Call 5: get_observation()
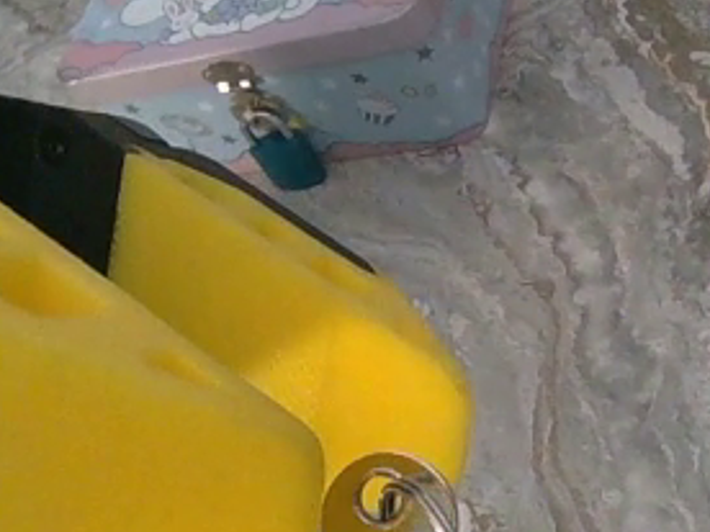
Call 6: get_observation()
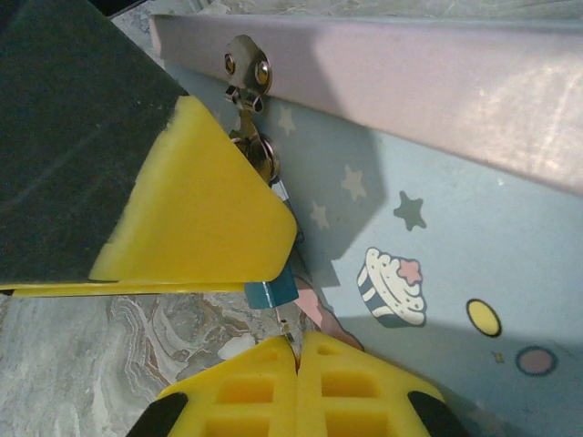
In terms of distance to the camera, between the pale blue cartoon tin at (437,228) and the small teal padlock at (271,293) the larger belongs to the small teal padlock.
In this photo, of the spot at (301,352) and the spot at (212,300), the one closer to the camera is the spot at (301,352).
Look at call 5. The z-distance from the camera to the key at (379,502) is 0.122 m.
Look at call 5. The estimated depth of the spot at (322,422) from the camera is 0.127 m.
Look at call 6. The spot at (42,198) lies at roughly 0.052 m from the camera.
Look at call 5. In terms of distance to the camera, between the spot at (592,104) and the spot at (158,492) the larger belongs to the spot at (592,104).
